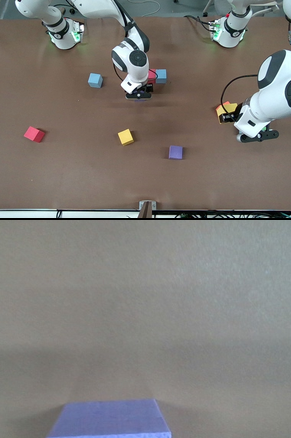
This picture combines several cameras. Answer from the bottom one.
Relative to the camera, the purple block seen at (111,434) sits at a depth of 0.137 metres.
Along the camera's viewing axis, point (111,296) is 0.193 metres out.
Going straight from the purple block seen at (111,434) to point (276,381) covers 0.128 metres.
The camera is separated from point (15,289) by 0.187 metres.
The z-distance from the camera to point (272,364) is 0.206 metres.
The distance from the camera to point (161,225) is 0.195 metres.
The estimated distance from point (161,225) to point (14,410) is 0.154 metres.
